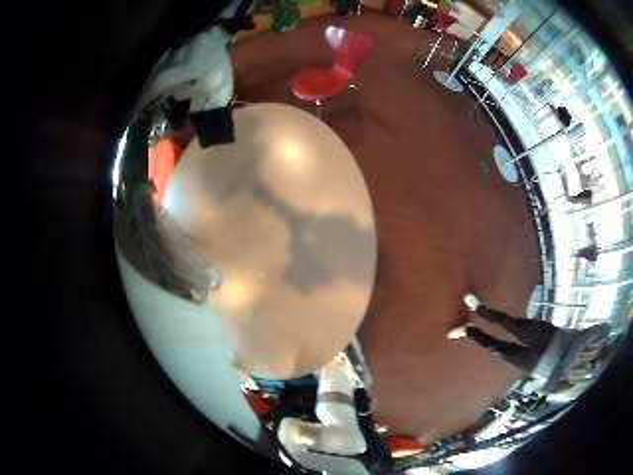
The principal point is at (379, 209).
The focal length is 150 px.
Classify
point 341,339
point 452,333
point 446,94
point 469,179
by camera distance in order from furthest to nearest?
point 446,94 > point 469,179 > point 452,333 > point 341,339

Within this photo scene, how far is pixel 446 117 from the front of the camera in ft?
5.423

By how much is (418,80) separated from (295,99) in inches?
69.58

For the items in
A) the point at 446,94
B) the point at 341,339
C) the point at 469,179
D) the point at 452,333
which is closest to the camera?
the point at 341,339

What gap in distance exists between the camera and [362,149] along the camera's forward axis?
4.238ft

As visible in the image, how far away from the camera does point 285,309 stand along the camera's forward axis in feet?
0.885

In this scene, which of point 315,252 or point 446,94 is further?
point 446,94

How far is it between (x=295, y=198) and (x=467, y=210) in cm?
152.8

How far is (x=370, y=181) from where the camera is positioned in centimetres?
123.7

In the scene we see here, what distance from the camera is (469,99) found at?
1939 millimetres

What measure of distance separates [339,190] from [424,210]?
105.0 cm

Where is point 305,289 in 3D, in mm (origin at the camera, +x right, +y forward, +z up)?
(-172, 292, -186)

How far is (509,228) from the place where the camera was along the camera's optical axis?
1481mm

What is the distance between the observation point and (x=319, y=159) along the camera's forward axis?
0.359 m

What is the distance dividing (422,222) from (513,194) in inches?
62.88

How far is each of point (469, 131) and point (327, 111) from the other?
1822mm

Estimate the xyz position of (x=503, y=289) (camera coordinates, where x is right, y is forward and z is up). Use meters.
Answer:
(1.457, 1.278, -0.957)

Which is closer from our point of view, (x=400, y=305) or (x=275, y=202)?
(x=275, y=202)

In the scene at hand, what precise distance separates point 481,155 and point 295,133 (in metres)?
2.080

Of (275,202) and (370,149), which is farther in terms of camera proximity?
(370,149)

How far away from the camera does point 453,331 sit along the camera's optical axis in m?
1.051

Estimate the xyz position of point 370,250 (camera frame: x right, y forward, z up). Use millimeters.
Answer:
(-22, 339, -97)

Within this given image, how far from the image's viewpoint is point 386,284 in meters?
1.076
